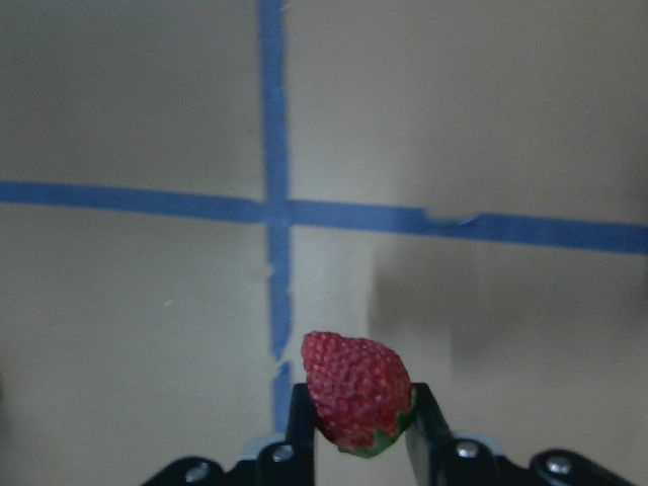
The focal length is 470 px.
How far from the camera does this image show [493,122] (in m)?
0.152

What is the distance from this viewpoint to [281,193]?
0.580ft

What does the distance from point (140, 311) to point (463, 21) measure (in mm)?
171

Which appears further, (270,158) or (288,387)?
(288,387)

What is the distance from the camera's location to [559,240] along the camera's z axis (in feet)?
0.514

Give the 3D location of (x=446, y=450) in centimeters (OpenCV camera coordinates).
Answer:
(2.9, 5.0, 11.5)

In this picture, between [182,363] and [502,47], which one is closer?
[502,47]

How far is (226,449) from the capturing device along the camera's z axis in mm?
217

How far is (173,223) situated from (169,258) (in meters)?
0.016

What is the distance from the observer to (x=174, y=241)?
19.4cm

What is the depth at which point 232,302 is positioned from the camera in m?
0.195

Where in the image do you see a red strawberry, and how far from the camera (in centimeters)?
(356,393), 13.0 centimeters

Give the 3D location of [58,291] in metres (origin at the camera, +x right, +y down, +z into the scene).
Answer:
(-0.124, 0.022, 0.217)

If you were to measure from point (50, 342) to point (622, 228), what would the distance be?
0.247 meters

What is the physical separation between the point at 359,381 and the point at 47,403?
0.628 ft

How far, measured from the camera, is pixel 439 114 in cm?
15.6

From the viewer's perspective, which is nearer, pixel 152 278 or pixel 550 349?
pixel 550 349

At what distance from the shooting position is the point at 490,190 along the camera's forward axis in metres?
0.158
